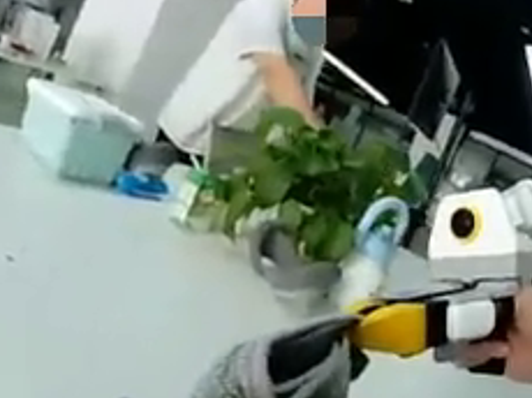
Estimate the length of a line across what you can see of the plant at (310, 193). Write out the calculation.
Actual span ≈ 19.7 cm
Edge pixels: (294, 242), (332, 133)
Apparent span = √((332 − 294)² + (242 − 133)²) = 115 px
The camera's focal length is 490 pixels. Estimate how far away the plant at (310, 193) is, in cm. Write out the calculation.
Depth = focal length × actual span / apparent span = 490 × 19.7 / 115 = 83.9 cm
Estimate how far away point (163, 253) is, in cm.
71.8
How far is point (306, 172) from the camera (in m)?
0.804
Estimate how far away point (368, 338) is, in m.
0.240
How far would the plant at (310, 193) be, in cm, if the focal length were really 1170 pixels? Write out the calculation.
Depth = focal length × actual span / apparent span = 1170 × 19.7 / 115 = 200.4 cm
